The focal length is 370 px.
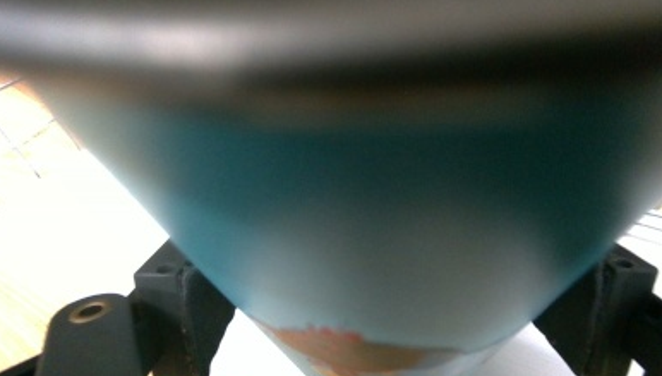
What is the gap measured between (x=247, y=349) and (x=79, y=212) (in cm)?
12.8

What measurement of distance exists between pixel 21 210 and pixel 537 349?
0.27 meters

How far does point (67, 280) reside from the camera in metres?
0.18

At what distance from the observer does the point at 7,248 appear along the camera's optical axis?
192 mm

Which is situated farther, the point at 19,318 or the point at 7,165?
the point at 7,165

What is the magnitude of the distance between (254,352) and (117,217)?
0.366ft

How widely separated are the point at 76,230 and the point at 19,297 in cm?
3.8

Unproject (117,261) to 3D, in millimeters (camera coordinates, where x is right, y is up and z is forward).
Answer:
(-105, -36, 185)

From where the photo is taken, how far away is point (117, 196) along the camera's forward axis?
8.47 inches

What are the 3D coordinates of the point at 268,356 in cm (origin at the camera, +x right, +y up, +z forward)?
(-2.5, -6.9, 15.2)

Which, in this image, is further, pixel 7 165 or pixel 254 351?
pixel 7 165

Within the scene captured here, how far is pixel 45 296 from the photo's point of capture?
0.572 feet

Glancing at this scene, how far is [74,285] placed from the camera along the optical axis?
6.95 inches

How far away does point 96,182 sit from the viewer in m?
0.22

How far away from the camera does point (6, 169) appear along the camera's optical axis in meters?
0.24

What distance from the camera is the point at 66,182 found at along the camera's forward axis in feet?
0.73
